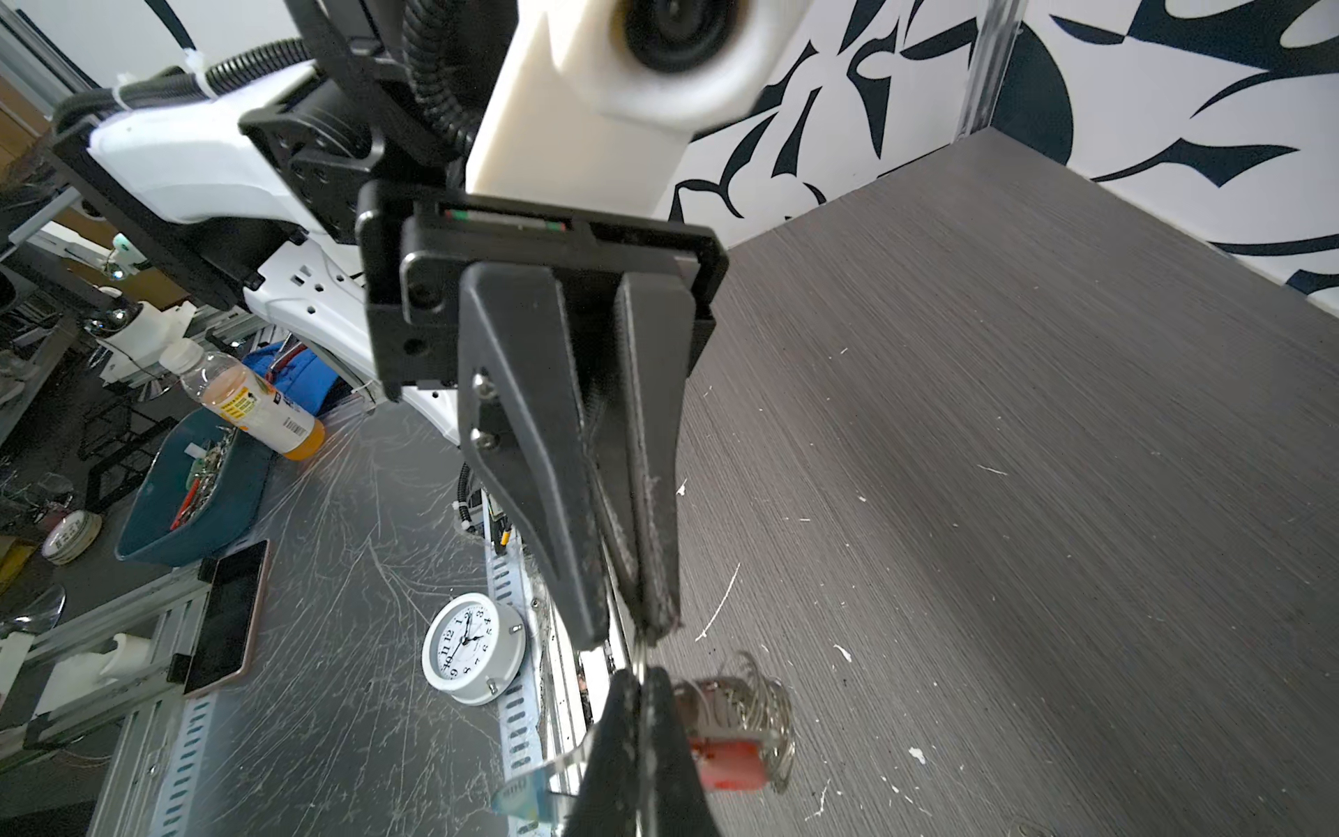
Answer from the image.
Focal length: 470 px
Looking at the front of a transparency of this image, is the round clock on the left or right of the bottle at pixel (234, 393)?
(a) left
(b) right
b
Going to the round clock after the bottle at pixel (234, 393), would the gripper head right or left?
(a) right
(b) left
a
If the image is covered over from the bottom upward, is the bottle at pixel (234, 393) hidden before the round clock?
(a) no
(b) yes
a
